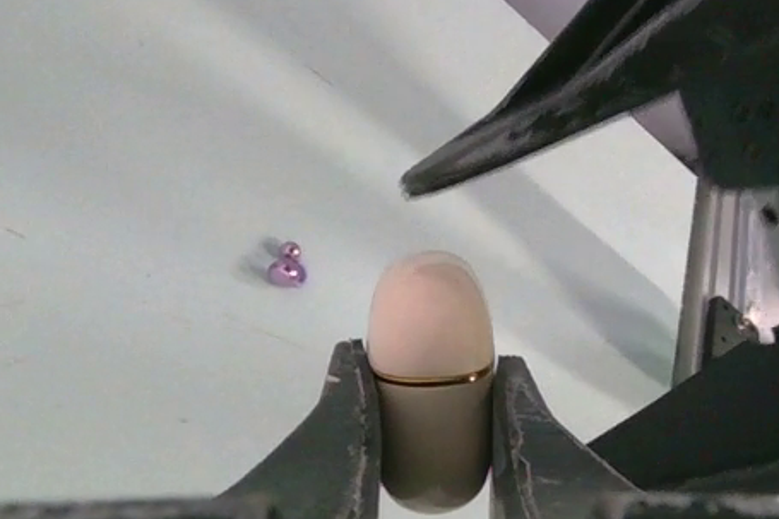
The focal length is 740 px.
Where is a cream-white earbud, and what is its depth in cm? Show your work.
Location: (428, 333)
Edges: (379, 382), (490, 382)
Apparent span = 490 - 379 = 111 px
Physical span ≈ 1.9 cm
Depth = focal length × physical span / apparent span = 740 × 1.9 / 111 = 12.7 cm
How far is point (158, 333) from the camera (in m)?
0.394
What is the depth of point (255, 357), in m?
0.421
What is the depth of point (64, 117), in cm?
40.8
